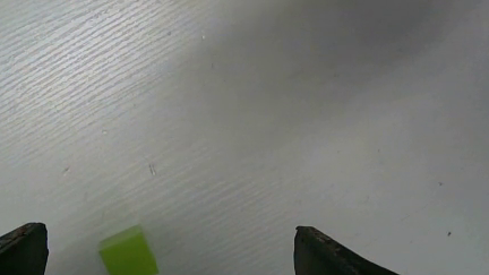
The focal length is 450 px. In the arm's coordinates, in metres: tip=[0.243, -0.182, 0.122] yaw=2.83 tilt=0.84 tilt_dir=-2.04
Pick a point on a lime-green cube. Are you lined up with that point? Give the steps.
Lime-green cube: at (126, 254)
Spot straight below the gripper: (142, 202)
Offset right in the image ≈ -0.010 m
Offset up in the image ≈ -0.026 m
Image right, in the arm's axes = (cos(yaw), sin(yaw)) = (cos(2.83), sin(2.83)) = (-0.952, 0.307)
Image up, in the arm's axes = (-sin(yaw), cos(yaw)) = (-0.307, -0.952)
Move = offset right × image right + offset up × image up = -0.010 × (-0.952, 0.307) + (-0.026) × (-0.307, -0.952) = (0.018, 0.022) m
Target = tip + move = (0.243, -0.182) + (0.018, 0.022) = (0.261, -0.160) m
Distance to move = √(0.018² + 0.022²) = 0.028 m
Lined up (within 0.02 m)? 0.028 ≥ 0.02, so no
